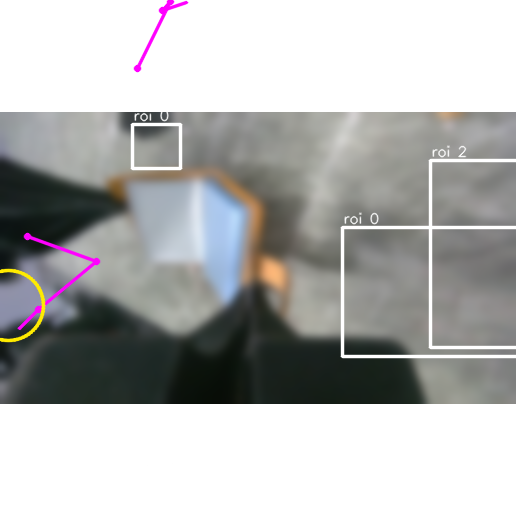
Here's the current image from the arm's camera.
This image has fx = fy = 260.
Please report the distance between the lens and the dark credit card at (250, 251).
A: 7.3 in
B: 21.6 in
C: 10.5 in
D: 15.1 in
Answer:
A
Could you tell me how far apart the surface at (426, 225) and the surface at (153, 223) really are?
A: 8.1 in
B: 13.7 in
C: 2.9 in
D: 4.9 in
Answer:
A
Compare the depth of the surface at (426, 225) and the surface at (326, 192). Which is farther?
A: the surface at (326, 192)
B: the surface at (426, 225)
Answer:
A
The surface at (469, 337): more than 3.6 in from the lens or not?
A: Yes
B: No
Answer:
A
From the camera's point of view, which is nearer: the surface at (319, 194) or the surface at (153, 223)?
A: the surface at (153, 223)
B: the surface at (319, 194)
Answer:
B
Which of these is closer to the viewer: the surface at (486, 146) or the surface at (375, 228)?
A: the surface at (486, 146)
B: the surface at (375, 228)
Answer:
A
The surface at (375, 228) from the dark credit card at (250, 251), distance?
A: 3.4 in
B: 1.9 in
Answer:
A
